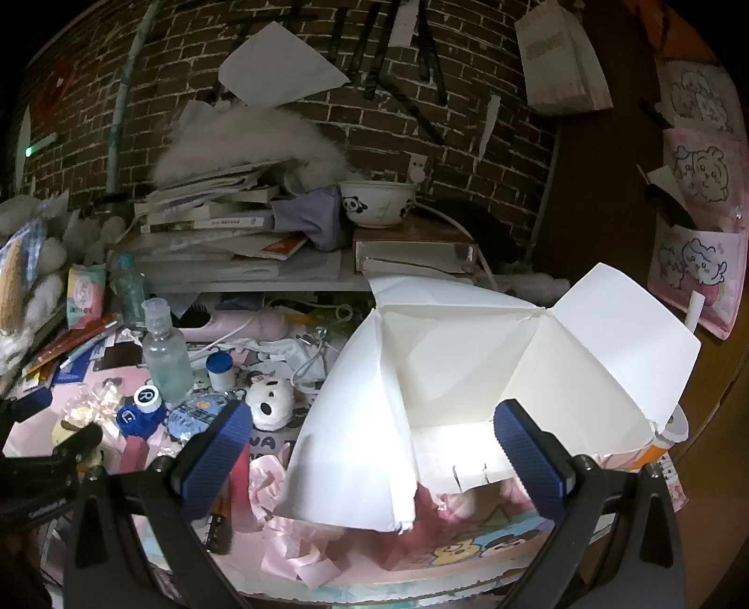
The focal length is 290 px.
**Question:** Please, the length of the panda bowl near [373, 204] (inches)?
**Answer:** 3.8

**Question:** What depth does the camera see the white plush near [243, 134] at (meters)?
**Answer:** 0.385

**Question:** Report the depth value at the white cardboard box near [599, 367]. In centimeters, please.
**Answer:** 15.7

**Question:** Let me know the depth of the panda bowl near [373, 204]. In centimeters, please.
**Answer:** 35.4

